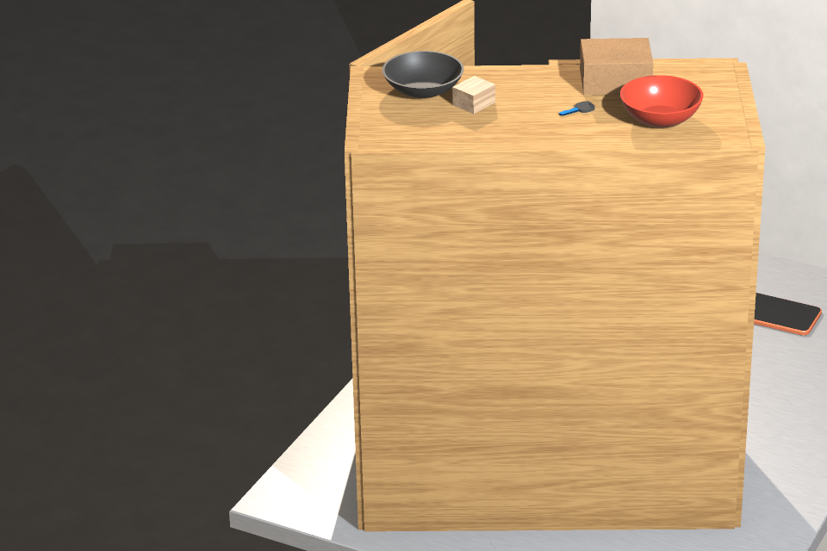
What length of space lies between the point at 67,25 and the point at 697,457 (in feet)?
11.78

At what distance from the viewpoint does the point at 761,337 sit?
3632 mm

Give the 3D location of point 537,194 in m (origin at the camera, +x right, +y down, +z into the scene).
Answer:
(0.149, -0.098, 2.983)

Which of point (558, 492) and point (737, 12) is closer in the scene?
point (558, 492)

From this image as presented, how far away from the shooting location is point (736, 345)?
10.155 feet

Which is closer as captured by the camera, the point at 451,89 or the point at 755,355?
the point at 451,89

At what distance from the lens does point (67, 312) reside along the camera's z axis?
5259 mm

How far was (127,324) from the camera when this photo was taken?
5.21m

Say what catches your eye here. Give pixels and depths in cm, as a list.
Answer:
- block [474,95]: 302.4 cm
- bowl [661,100]: 304.1 cm

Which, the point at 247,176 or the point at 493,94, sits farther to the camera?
the point at 247,176

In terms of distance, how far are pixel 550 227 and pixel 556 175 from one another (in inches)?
2.88

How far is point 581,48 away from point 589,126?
13.0cm

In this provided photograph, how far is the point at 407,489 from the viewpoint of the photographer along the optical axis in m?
3.22

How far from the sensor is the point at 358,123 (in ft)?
9.91

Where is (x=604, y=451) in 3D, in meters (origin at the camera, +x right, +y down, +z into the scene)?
(0.245, 0.226, 3.183)

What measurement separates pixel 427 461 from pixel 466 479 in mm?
58

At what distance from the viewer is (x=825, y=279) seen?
3764mm

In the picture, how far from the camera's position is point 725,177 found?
296.8 cm
